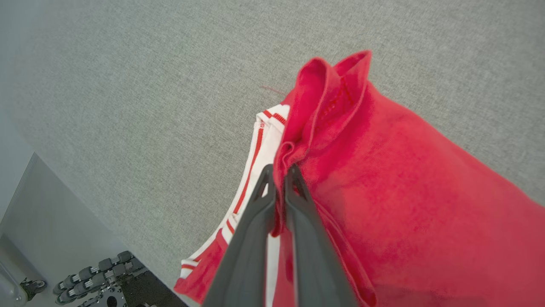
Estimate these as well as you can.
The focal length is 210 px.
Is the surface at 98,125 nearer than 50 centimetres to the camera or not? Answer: Yes
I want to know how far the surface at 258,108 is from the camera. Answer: Around 17 centimetres
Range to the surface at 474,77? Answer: Around 14 centimetres
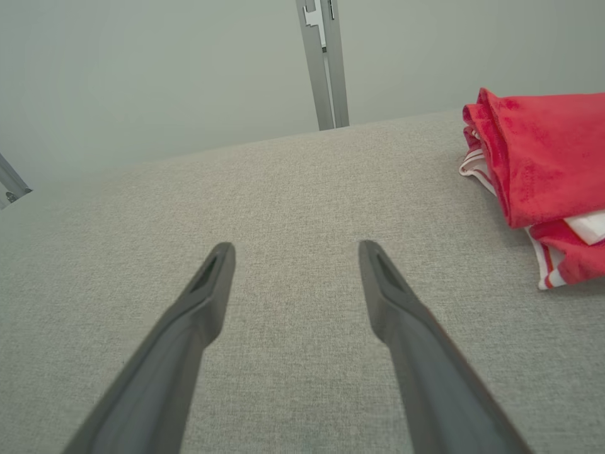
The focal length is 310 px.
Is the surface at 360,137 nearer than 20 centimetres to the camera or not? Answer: No
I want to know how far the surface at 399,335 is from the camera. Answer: Around 8 centimetres
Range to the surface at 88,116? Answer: Around 78 centimetres
